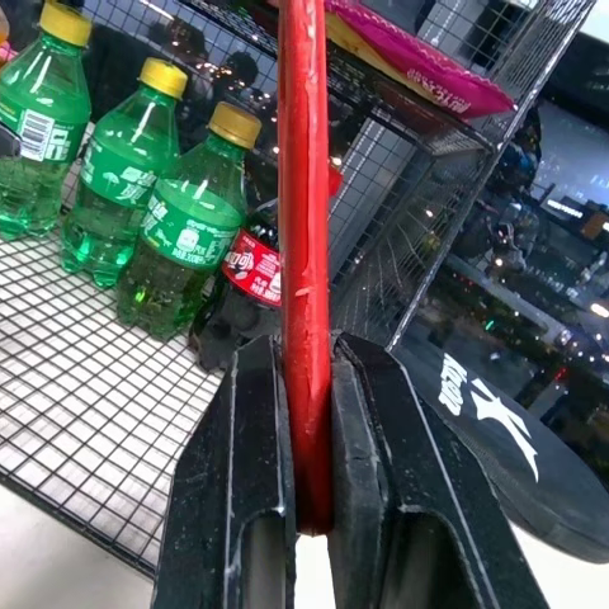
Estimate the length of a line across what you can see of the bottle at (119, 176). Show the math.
Real span ≈ 15.4 cm
Edges: (76, 271), (171, 65)
Span in pixels = √((171 − 76)² + (271 − 65)²) = 227 px
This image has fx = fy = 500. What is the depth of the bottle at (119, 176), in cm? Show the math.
Depth = focal length × real span ÷ span in pixels = 500 × 15.4 ÷ 227 = 33.9 cm
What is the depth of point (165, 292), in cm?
33.1
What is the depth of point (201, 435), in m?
0.07
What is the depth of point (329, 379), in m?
0.07
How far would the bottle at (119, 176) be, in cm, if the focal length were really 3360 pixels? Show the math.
Depth = focal length × real span ÷ span in pixels = 3360 × 15.4 ÷ 227 = 227.9 cm
